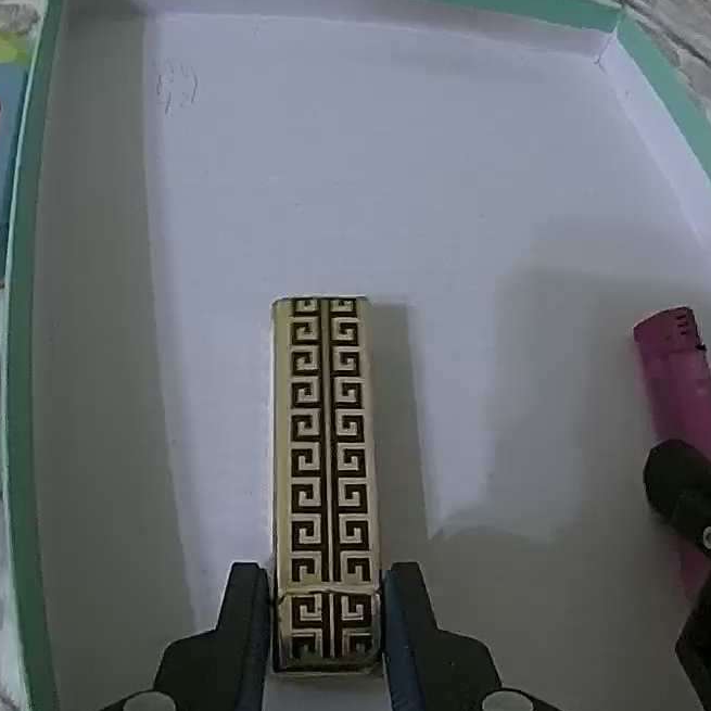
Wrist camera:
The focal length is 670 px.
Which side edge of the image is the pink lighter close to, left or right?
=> right
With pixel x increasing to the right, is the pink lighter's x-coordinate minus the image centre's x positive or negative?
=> positive
